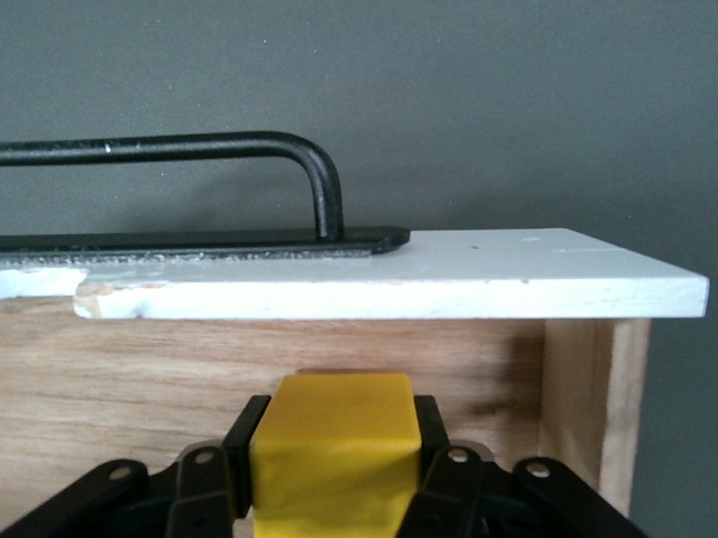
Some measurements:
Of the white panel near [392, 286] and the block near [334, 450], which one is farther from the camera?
block

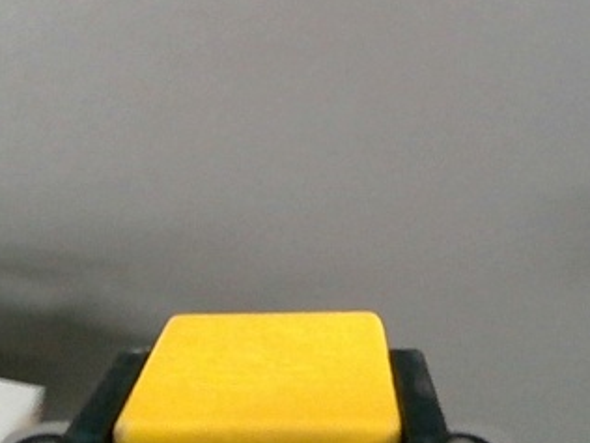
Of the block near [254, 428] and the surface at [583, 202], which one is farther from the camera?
surface at [583, 202]

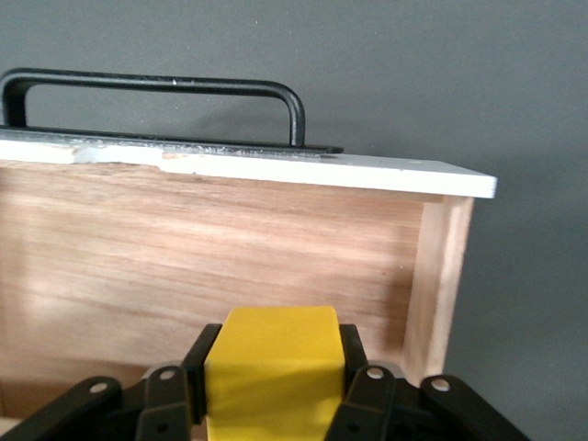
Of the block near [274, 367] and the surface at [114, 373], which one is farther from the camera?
surface at [114, 373]

